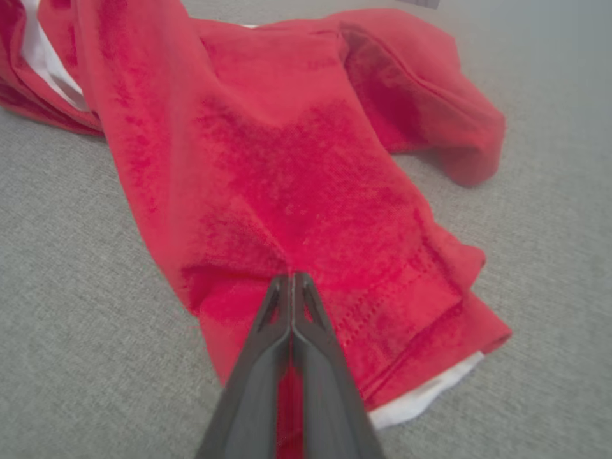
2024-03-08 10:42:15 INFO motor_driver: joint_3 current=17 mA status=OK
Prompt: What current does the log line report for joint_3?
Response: The log line reports a current of 17 mA for joint_3.

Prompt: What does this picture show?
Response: A crumpled red cloth item with some white edging lies on a grey surface, with dark gripper fingers reaching in from the bottom of the view.

Prompt: Let me know the depth of the garment at pixel (292, 172). I need it in centimetres.
Response: 10.2 cm.

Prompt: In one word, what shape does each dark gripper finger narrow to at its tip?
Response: Point

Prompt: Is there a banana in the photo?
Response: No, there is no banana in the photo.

